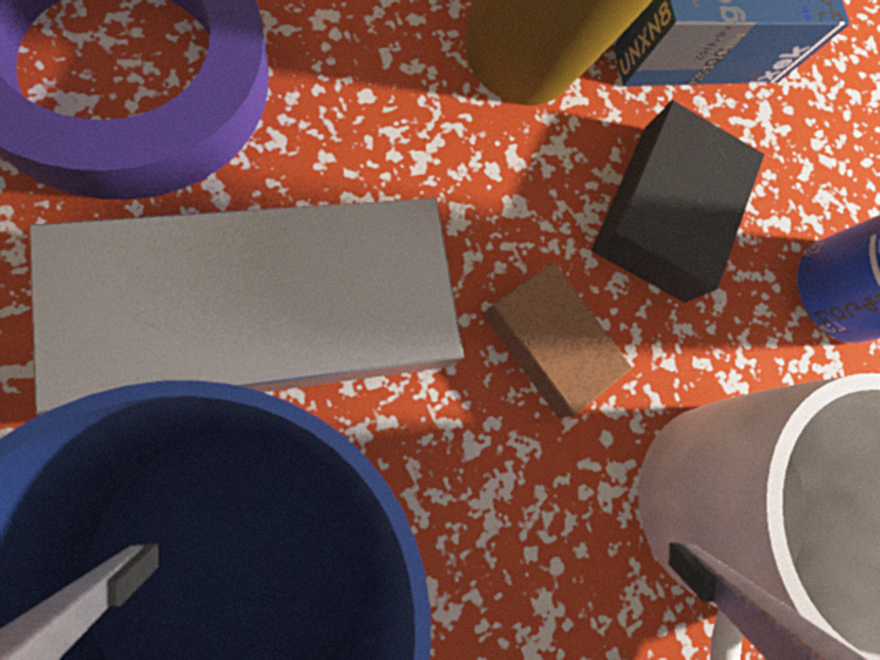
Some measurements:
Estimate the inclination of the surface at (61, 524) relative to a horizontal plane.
87°
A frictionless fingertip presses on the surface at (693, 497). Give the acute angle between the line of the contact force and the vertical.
88°
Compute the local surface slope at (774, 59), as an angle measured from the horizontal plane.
90°
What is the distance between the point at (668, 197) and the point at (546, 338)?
83 mm
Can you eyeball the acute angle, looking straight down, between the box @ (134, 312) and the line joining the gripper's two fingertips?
10°
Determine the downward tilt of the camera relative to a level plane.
73°
